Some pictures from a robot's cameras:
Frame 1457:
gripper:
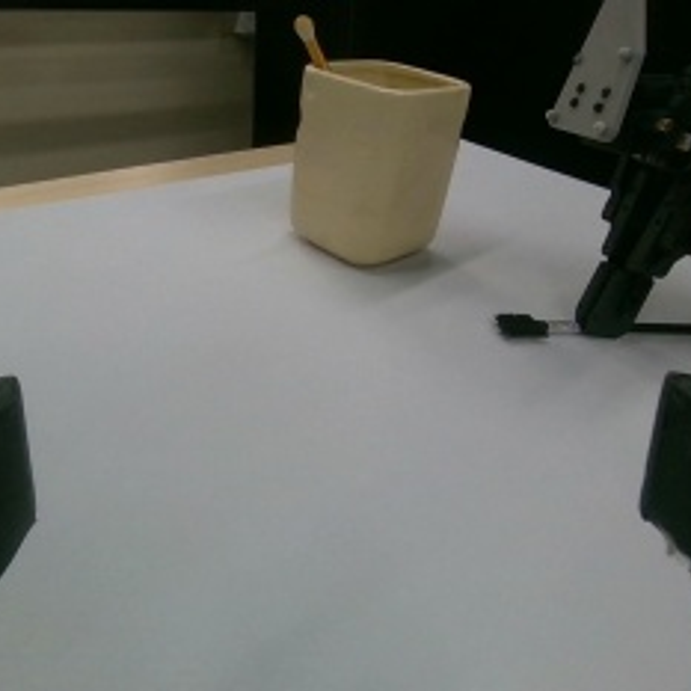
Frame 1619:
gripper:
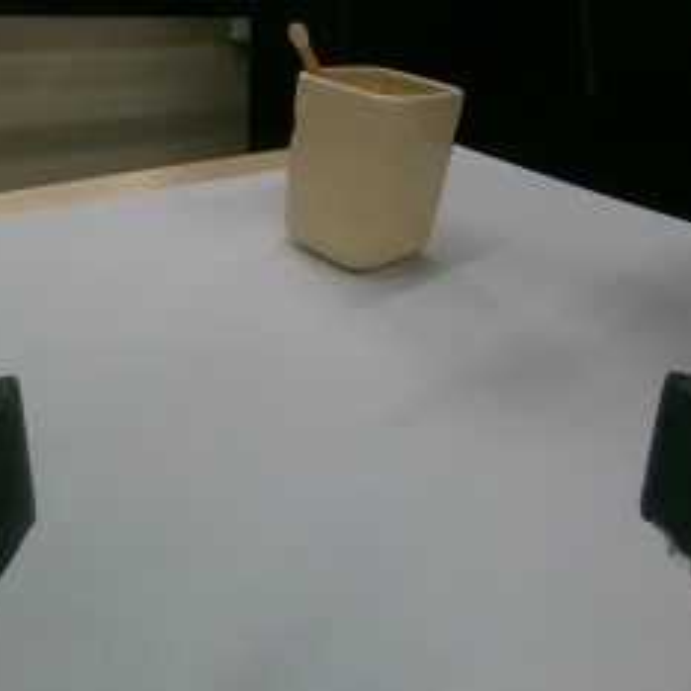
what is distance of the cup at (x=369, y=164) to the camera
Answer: about 372 millimeters
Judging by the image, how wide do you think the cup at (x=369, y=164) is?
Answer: about 97 millimeters
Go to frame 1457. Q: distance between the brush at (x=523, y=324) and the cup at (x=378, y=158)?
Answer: about 126 millimeters
